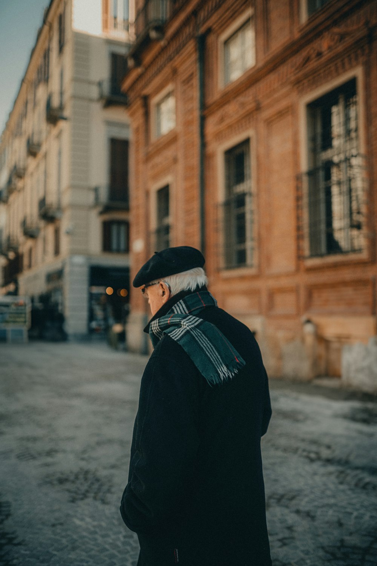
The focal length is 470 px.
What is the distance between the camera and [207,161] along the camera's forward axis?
12.2 metres

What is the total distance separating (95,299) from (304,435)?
19872 millimetres

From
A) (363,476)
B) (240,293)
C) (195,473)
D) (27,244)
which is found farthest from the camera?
(27,244)

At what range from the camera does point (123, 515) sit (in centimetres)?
150

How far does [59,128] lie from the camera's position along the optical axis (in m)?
25.4

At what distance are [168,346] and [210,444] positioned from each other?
1.15 feet

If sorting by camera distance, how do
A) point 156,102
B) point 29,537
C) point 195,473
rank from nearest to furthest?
point 195,473
point 29,537
point 156,102

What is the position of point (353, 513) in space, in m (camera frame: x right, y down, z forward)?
(1.16, 1.62, 3.29)

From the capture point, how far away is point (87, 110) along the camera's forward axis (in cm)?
2378

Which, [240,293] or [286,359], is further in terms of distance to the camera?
[240,293]

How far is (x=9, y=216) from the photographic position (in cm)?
4191

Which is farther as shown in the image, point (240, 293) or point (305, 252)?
point (240, 293)

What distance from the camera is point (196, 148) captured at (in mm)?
12359

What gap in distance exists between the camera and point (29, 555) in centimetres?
279

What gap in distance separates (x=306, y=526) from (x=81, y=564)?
146 centimetres

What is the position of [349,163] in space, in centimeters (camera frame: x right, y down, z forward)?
(271, -200, 788)

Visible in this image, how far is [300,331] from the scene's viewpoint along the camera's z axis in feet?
29.5

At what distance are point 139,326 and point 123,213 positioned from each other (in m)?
10.6

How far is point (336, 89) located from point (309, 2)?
2.01m

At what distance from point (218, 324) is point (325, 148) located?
26.9ft

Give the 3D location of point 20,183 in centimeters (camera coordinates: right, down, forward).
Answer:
(-1319, -783, 3684)

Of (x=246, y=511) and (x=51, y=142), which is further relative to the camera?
(x=51, y=142)

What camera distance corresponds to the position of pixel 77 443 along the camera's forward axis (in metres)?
5.06
